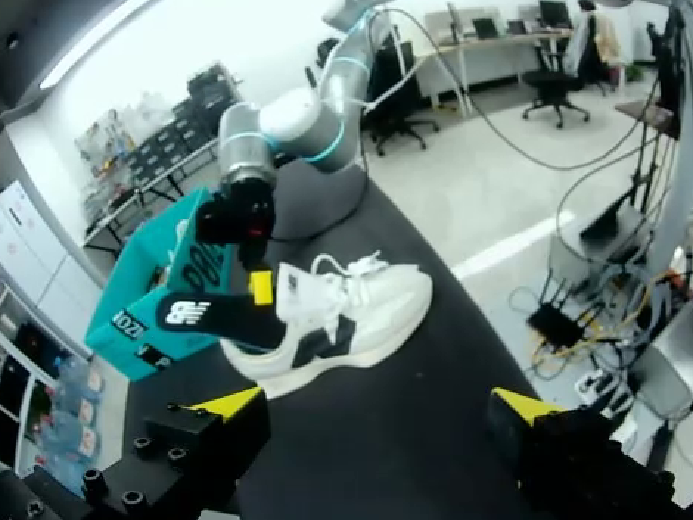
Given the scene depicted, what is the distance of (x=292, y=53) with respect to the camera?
2.599 m

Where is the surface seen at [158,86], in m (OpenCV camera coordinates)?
(-1.923, -1.736, 2.338)

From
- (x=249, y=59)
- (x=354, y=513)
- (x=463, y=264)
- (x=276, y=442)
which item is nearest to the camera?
(x=354, y=513)

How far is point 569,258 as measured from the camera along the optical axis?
853mm

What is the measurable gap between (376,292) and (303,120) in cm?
27.6

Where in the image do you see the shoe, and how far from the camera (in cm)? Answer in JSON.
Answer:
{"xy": [336, 323], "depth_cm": 36.9}

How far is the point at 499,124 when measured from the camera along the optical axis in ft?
8.011

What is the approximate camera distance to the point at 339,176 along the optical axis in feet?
2.723

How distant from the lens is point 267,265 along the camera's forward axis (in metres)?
0.384

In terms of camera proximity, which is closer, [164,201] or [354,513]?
[354,513]

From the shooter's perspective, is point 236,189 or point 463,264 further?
point 463,264

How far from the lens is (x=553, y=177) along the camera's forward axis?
65.94 inches

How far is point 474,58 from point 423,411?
13.319ft

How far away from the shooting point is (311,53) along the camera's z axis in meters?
2.650

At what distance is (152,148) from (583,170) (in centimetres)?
357.8

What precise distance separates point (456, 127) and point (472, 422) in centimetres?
290.7

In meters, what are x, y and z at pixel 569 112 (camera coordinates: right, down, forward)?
(2.160, -1.522, 2.252)

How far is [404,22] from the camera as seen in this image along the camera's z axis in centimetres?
252.9
